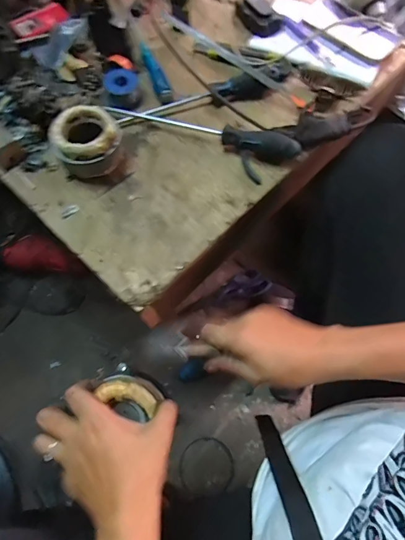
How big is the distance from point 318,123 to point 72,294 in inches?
23.20

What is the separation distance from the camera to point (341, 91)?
23.08 inches

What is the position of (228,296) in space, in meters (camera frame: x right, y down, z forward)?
(0.056, 0.057, 0.809)

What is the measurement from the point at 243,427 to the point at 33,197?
54.1 cm

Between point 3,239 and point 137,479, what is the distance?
0.706 m

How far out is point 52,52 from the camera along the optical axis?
610mm

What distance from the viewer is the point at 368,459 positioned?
31.1 centimetres

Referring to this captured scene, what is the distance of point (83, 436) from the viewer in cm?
32.9

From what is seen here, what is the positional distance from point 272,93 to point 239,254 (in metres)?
0.348

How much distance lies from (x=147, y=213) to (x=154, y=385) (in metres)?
0.232

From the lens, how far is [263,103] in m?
0.586

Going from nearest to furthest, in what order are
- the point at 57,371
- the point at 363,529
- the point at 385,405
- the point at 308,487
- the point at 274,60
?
the point at 363,529 → the point at 308,487 → the point at 385,405 → the point at 274,60 → the point at 57,371

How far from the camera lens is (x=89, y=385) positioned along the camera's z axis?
0.369m

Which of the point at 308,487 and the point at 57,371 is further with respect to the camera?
the point at 57,371

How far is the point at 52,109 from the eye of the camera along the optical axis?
545 millimetres

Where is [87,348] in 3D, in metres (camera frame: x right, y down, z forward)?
(-0.241, 0.165, 0.779)

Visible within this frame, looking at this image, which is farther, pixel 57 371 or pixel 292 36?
pixel 57 371

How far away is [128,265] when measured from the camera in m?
0.487

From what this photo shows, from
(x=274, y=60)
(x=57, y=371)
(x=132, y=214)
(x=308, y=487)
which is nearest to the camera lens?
(x=308, y=487)

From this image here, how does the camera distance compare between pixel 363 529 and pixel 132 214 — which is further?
pixel 132 214

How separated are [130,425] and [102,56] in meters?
0.537

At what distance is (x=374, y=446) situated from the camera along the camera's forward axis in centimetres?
32.1

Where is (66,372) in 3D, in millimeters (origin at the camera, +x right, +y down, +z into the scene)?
(-276, 208, 758)
